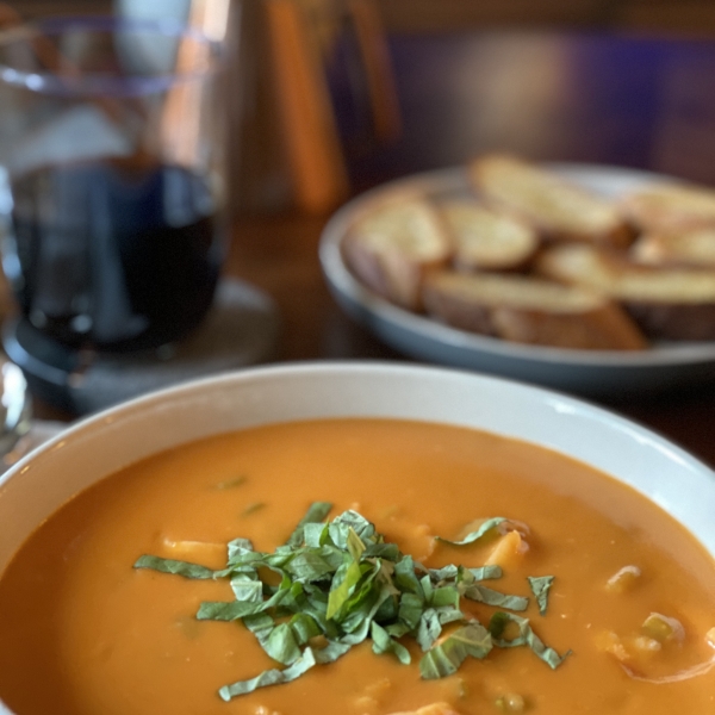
The basil leaf strip at (174,567) appears at a camera distance of 338 millimetres.
The object referred to as the toasted bread slice at (529,311) is roughly 77 millimetres long.
The true length of the shredded basil garnish at (356,598), not its pixel size, is 90 millimetres.
The toasted bread slice at (529,311) and the shredded basil garnish at (356,598) are 199 millimetres apart.
